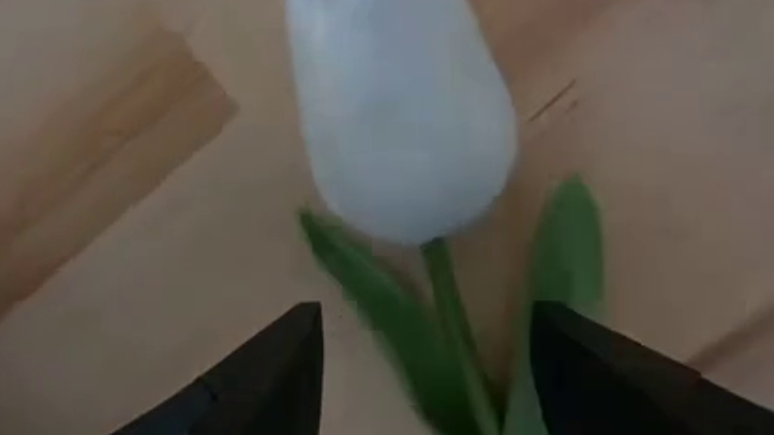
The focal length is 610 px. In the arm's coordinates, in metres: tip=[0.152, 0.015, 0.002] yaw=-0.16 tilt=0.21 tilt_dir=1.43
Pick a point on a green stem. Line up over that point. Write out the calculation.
Green stem: pixel (436, 254)
Going straight down, the gripper lands at: (426, 310)
Error right in the picture ≈ 0.002 m
Error up in the picture ≈ 0.011 m
Picture right, in the arm's axes = (cos(yaw), sin(yaw)) = (cos(-0.16), sin(-0.16)) = (0.987, -0.159)
Picture up, in the arm's axes = (-sin(yaw), cos(yaw)) = (0.159, 0.987)
Move = error right × picture right + error up × picture up = 0.002 × (0.987, -0.159) + 0.011 × (0.159, 0.987) = (0.004, 0.011) m
Goal = tip + move = (0.152, 0.015) + (0.004, 0.011) = (0.156, 0.026) m
Length of the move = √(0.004² + 0.011²) = 0.012 m
Lined up before moving (within 0.02 m)? 0.012 < 0.02, so yes
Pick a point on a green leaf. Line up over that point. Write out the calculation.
Green leaf: pixel (391, 308)
Going straight down, the gripper lands at: (426, 310)
Error right in the picture ≈ -0.007 m
Error up in the picture ≈ 0.001 m
Picture right, in the arm's axes = (cos(yaw), sin(yaw)) = (cos(-0.16), sin(-0.16)) = (0.987, -0.159)
Picture up, in the arm's axes = (-sin(yaw), cos(yaw)) = (0.159, 0.987)
Move = error right × picture right + error up × picture up = -0.007 × (0.987, -0.159) + 0.001 × (0.159, 0.987) = (-0.007, 0.002) m
Goal = tip + move = (0.152, 0.015) + (-0.007, 0.002) = (0.145, 0.017) m
Length of the move = √((-0.007)² + 0.002²) = 0.007 m
Lined up before moving (within 0.02 m)? 0.007 < 0.02, so yes
